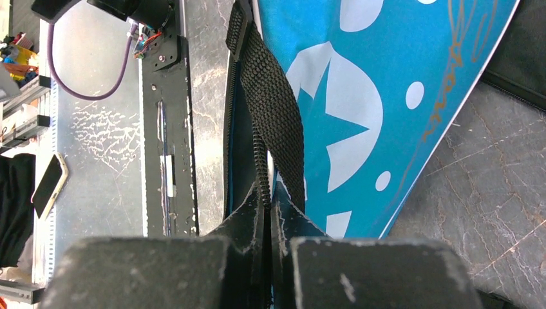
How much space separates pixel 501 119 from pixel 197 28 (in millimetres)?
431

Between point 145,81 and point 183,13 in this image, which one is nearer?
point 183,13

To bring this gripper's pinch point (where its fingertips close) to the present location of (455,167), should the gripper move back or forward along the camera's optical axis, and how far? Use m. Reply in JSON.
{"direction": "forward", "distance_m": 0.112}

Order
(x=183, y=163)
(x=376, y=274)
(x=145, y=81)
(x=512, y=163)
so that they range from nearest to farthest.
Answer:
(x=376, y=274) < (x=512, y=163) < (x=183, y=163) < (x=145, y=81)

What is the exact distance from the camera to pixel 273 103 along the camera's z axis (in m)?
0.108

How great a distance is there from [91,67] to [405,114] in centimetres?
68.2

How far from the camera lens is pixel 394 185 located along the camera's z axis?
0.761ft

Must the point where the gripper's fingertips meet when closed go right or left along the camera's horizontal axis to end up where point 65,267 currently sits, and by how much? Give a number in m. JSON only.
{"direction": "left", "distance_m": 0.023}

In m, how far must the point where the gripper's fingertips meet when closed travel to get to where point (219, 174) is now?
0.272

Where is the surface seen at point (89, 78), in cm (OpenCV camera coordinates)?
(-41.4, -17.6, 62.9)

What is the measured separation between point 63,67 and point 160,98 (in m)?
0.413

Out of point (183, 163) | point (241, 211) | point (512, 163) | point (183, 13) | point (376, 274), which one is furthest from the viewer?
point (183, 13)

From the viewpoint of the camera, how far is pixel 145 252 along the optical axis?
33mm

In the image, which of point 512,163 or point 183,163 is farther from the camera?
point 183,163

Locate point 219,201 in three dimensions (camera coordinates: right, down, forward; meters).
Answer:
(-0.075, 0.067, 0.406)

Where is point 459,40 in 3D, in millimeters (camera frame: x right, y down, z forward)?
(142, -88, 209)

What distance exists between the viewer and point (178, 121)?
46.5 cm

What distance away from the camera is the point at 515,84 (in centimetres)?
23.3

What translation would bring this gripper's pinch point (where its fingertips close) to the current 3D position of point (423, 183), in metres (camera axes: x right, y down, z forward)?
(0.152, 0.011, 0.124)

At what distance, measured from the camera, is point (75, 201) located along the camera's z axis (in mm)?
616

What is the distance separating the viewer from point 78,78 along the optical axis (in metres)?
0.657

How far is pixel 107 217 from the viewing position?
0.547 m

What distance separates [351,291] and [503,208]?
0.942 ft

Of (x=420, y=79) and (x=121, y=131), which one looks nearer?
(x=420, y=79)

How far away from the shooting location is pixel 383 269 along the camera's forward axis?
0.032m

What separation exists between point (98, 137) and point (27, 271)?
1.487 ft

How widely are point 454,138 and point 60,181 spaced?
77.1 cm
